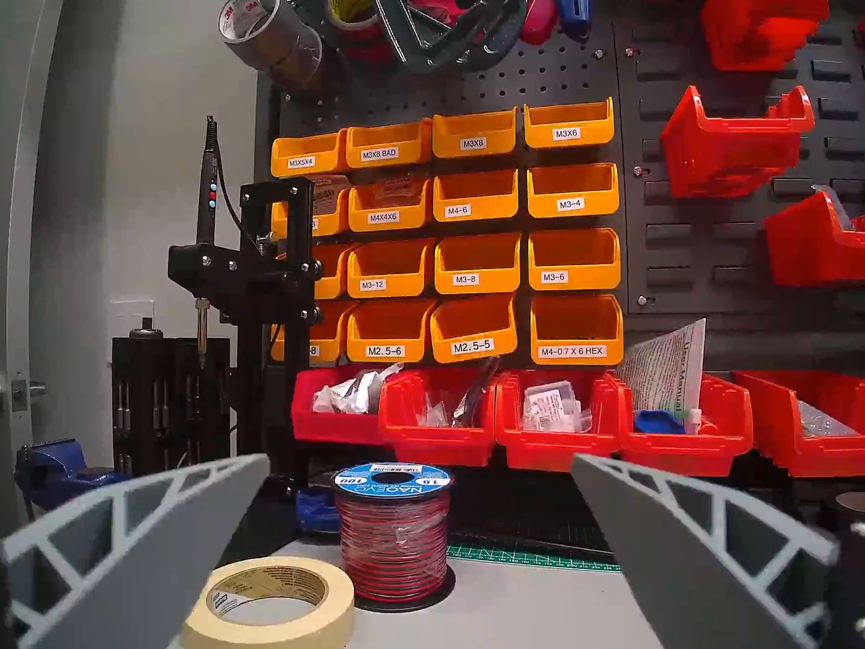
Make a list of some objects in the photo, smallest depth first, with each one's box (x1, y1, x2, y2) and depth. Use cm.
- red plastic bin: [620, 374, 753, 477]; 37.2 cm
- red plastic bin: [660, 85, 815, 198]; 39.4 cm
- red plastic bin: [494, 368, 629, 472]; 39.9 cm
- red plastic bin: [379, 365, 494, 467]; 44.4 cm
- yellow plastic bin: [524, 97, 615, 149]; 47.2 cm
- yellow plastic bin: [432, 106, 517, 159]; 50.2 cm
- yellow plastic bin: [530, 294, 623, 365]; 50.8 cm
- yellow plastic bin: [527, 163, 619, 218]; 51.0 cm
- yellow plastic bin: [430, 294, 518, 363]; 52.1 cm
- yellow plastic bin: [527, 228, 622, 291]; 52.3 cm
- yellow plastic bin: [433, 168, 519, 222]; 52.3 cm
- yellow plastic bin: [434, 233, 521, 295]; 53.2 cm
- yellow plastic bin: [346, 298, 437, 364]; 55.0 cm
- yellow plastic bin: [347, 239, 436, 299]; 56.1 cm

